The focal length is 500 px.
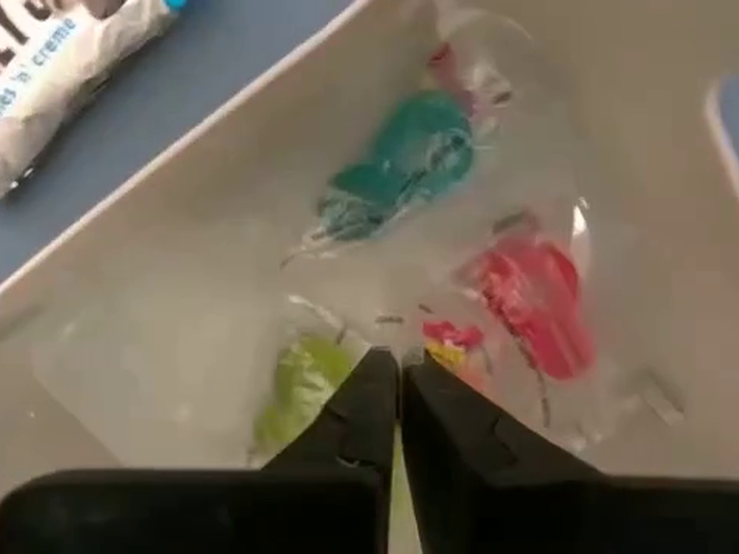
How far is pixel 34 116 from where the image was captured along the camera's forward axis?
0.369 ft

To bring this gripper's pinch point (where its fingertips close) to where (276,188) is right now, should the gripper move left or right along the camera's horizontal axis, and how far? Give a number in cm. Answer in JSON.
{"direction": "left", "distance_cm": 3.3}

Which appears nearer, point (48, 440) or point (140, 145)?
point (140, 145)

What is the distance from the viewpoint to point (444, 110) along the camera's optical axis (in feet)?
0.423

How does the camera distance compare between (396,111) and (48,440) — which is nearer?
(396,111)

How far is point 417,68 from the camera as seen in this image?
0.126 metres

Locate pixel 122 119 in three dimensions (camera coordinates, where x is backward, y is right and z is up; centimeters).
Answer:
(-12.9, -6.5, 4.2)

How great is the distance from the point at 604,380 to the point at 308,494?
0.142m

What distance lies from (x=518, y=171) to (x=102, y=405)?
0.149 metres

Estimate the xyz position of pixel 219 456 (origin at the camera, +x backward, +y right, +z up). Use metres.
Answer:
(-0.163, -0.050, -0.060)

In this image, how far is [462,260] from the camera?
0.468 ft

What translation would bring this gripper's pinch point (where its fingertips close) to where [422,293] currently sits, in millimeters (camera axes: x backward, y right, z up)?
(-36, 8, 14)

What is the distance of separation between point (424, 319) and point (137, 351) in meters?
0.090

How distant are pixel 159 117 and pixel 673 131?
0.133 metres

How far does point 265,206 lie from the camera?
0.138 m

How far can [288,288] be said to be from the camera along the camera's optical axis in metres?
0.146

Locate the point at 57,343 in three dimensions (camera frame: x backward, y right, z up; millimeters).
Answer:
(-152, -98, -21)

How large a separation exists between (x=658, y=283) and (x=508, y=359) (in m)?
0.047

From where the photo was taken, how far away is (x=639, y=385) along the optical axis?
0.505 ft

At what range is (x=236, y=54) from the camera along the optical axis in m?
0.123

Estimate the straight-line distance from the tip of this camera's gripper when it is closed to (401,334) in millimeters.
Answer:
40

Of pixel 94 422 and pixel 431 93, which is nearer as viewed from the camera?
pixel 431 93

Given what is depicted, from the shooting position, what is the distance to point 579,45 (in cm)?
12.2

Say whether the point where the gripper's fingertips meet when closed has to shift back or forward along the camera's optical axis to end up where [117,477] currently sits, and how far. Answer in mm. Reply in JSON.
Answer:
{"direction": "back", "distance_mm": 76}

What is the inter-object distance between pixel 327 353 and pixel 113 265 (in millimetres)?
68
